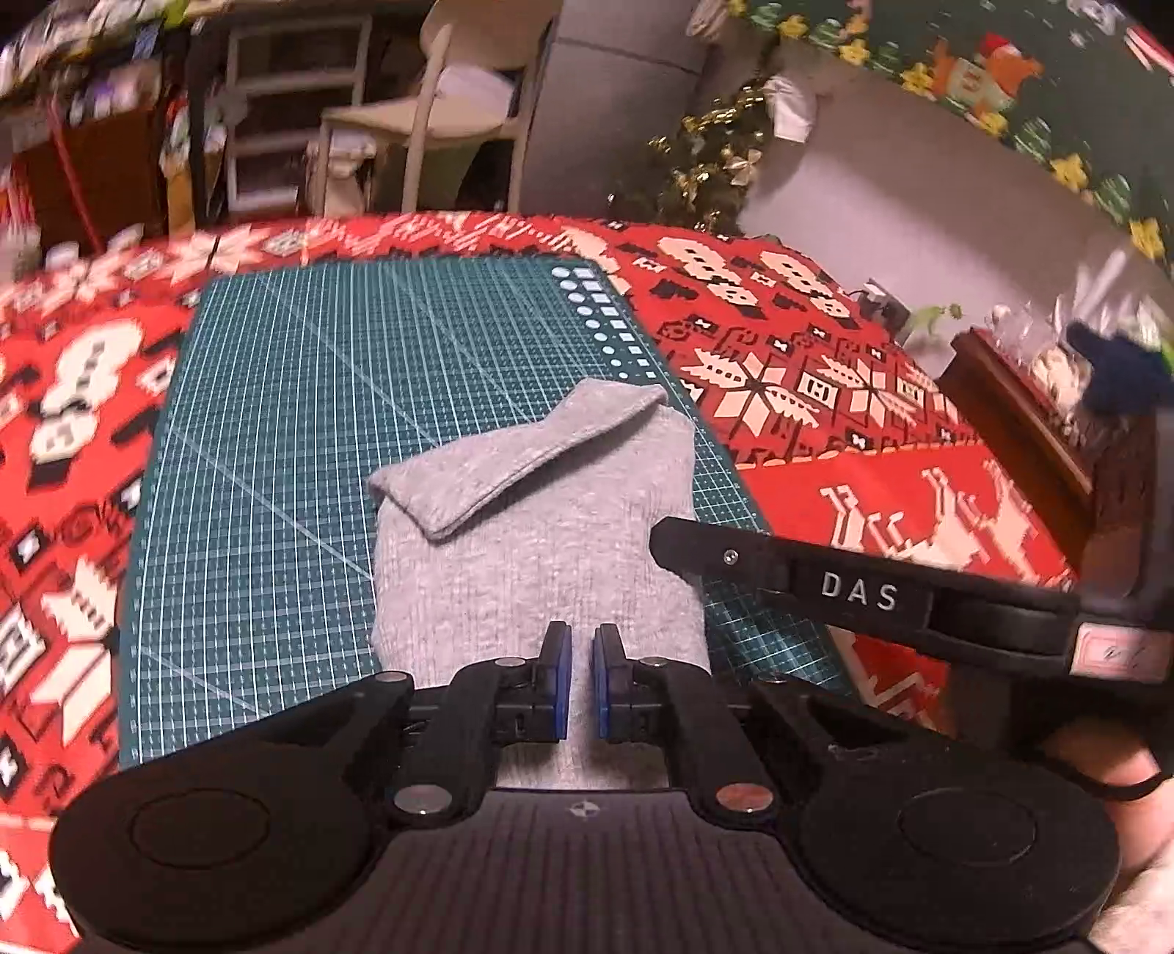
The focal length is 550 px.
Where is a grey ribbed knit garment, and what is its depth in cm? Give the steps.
Location: (519, 528)
Edge pixels: (376, 587), (689, 582)
Size in the image = √((689 − 376)² + (587 − 582)²) = 313 px
Physical size ≈ 10.5 cm
Distance = focal length × physical size / size in the image = 550 × 10.5 / 313 = 18.5 cm
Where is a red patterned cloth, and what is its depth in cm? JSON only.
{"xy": [850, 448], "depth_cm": 32.7}
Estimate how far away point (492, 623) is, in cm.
15.9
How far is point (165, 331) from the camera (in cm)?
25.6
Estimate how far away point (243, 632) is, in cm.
17.0
